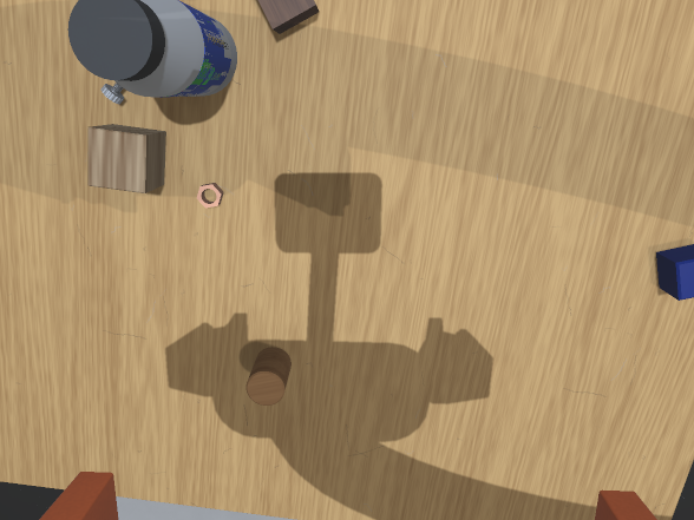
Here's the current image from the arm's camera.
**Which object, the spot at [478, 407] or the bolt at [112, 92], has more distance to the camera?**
spot at [478, 407]

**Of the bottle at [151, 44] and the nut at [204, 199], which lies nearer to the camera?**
bottle

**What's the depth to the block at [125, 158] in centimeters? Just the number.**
27.8

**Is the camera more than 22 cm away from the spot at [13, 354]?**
Yes

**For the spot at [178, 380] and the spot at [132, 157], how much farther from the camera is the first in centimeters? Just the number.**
7.4

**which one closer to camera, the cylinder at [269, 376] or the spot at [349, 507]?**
cylinder at [269, 376]

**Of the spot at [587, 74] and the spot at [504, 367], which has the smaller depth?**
spot at [587, 74]

